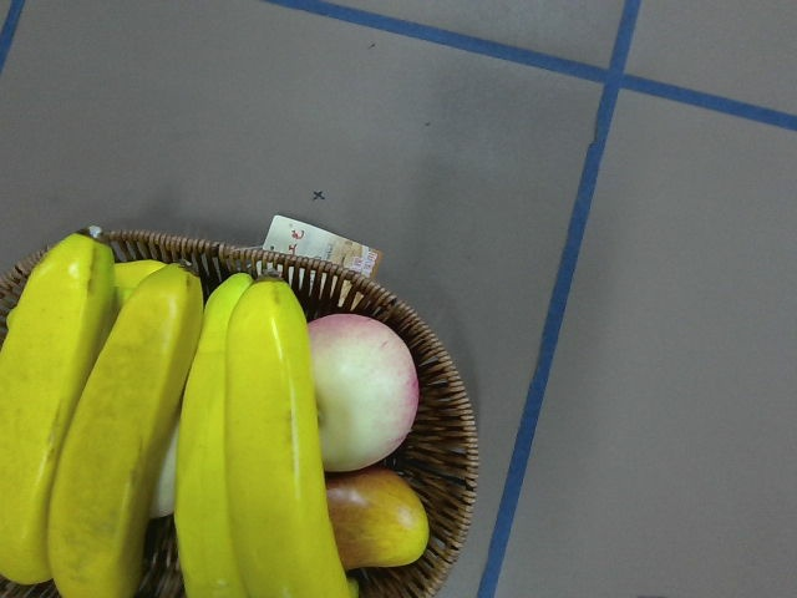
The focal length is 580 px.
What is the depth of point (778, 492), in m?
0.353
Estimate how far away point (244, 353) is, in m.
0.257
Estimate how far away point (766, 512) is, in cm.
35.2
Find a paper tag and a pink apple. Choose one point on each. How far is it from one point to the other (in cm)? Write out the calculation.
Paper tag: pixel (294, 237), depth ≈ 36.0 cm
Pink apple: pixel (364, 368), depth ≈ 28.3 cm
Offset across the image ≈ 8.7 cm
Depth offset = 36.0 - 28.3 = 7.7 cm
Total distance = √(offset across the image² + depth offset²) = √(8.7² + 7.7²) = 11.6 cm
